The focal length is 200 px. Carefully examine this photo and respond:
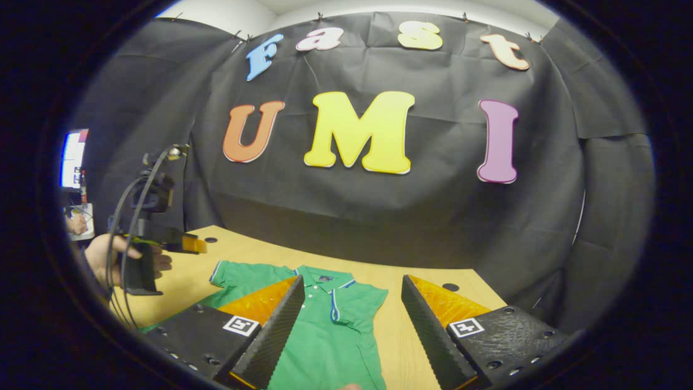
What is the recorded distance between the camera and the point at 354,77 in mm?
611

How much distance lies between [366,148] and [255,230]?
551 mm

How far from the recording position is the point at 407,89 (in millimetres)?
560

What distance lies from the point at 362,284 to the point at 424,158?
17.86 inches

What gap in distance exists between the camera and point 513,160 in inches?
17.65

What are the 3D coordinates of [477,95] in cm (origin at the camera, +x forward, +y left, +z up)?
(48.3, -44.0, 38.4)

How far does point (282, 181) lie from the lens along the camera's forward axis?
26.19 inches

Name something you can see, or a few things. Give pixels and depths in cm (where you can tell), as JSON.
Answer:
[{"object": "screen", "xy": [73, 159]}, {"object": "shirt", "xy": [330, 336], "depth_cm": 29.1}]

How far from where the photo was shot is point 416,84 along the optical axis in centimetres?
55.1

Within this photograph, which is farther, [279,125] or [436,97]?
[279,125]

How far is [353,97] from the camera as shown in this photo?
611 mm

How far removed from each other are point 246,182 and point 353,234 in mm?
457

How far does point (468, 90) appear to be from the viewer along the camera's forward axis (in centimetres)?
49.6

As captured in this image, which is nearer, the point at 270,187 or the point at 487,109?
the point at 487,109

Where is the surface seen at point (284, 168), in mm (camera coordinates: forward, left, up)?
(665, 219, 104)

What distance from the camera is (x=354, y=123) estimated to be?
1.992 feet

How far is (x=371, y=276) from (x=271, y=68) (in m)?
1.071
